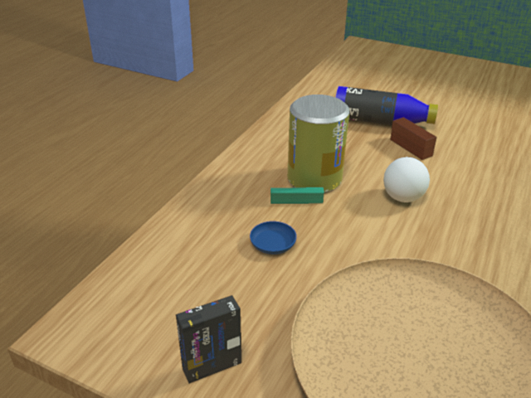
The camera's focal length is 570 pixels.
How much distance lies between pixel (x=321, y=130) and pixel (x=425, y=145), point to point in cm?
About 19.2 centimetres.
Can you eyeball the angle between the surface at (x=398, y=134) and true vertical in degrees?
About 0 deg.
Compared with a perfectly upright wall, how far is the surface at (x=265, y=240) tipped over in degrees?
About 90 deg.
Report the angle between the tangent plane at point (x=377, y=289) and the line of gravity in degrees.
About 77 deg.
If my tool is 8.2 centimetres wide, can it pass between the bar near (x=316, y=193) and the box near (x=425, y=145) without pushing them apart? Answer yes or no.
Yes.
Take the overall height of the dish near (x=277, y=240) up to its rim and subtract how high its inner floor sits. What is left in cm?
About 0.9 centimetres.
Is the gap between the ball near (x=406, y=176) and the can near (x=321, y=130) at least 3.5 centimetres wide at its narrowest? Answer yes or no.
Yes.
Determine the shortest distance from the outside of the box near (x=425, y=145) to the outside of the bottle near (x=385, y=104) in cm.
About 1.3 centimetres.
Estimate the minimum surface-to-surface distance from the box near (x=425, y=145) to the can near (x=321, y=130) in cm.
About 12.2 centimetres.
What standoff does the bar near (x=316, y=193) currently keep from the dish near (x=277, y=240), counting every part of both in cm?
About 4.9 centimetres.
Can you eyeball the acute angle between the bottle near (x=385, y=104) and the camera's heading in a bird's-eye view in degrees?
About 75 deg.
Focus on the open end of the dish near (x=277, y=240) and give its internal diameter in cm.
About 5.1 centimetres.
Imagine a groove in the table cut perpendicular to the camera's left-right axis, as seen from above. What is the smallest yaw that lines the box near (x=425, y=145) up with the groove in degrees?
About 32 deg.
